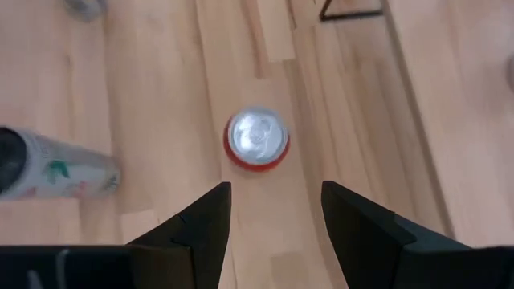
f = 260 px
Prompt: If I'm looking through this camera, how far away is the silver lid at (258, 131)?
a: 0.06 m
b: 0.15 m
c: 0.24 m
d: 0.09 m
Response: c

Prompt: Find the true width of the silver lid at (258, 131).
a: 0.05 m
b: 0.03 m
Response: a

